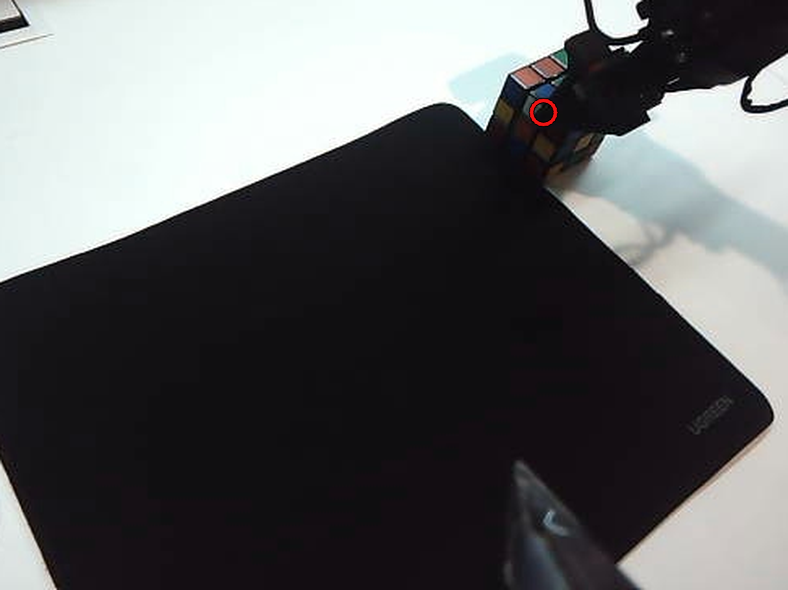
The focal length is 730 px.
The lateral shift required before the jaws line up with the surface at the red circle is 153 mm to the right.
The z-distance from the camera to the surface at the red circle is 478 mm.
